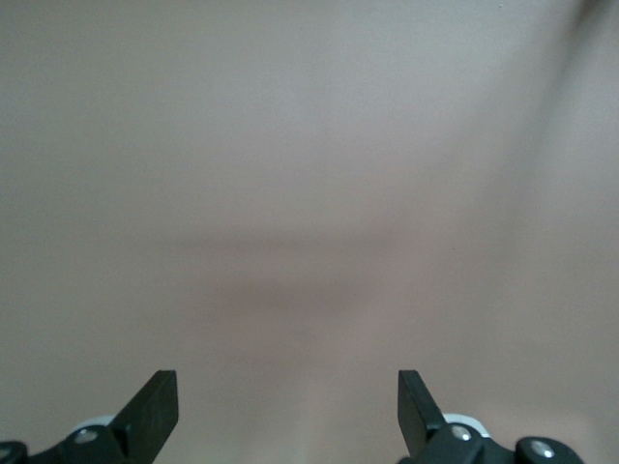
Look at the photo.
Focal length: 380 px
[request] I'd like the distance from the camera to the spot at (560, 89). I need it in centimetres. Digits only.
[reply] 58.5
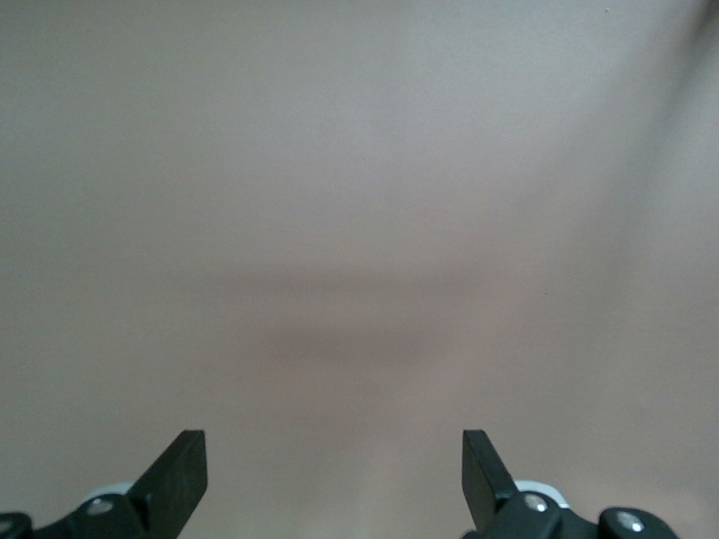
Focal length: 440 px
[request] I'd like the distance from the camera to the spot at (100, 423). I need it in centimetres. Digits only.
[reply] 64.5
